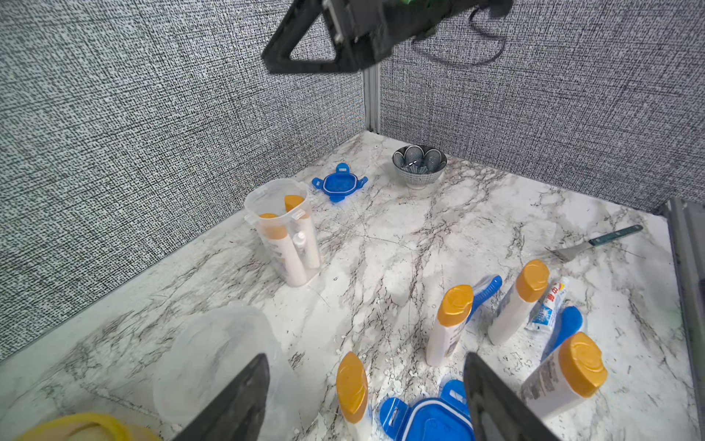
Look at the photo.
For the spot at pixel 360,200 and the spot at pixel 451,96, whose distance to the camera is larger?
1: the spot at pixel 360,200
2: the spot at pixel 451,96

2

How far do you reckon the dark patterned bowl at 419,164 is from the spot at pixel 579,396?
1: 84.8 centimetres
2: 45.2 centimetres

2

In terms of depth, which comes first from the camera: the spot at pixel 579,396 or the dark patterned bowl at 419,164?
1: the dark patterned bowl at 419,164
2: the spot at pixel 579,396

2

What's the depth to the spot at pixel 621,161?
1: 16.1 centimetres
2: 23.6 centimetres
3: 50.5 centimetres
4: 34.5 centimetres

3

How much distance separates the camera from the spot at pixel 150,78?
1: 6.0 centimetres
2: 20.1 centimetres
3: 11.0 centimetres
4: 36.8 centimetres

4

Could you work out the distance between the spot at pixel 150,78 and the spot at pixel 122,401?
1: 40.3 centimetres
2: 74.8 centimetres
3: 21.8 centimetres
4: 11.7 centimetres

1

